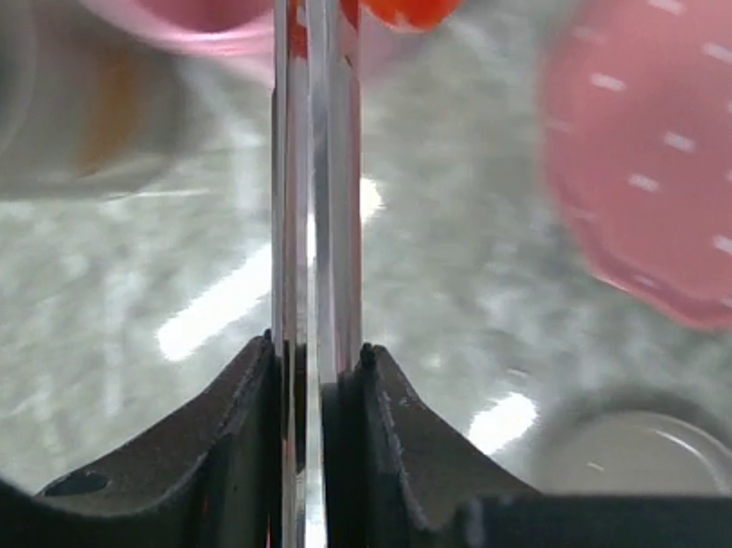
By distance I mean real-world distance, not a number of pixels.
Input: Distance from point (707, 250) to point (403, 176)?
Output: 154 millimeters
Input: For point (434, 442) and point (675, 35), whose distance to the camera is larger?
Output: Point (675, 35)
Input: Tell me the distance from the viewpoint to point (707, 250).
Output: 345 millimeters
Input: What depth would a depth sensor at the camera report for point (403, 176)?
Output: 369 millimeters
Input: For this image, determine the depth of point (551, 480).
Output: 377 millimeters
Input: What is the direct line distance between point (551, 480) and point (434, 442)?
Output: 312 millimeters
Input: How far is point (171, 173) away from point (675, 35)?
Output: 265 millimeters
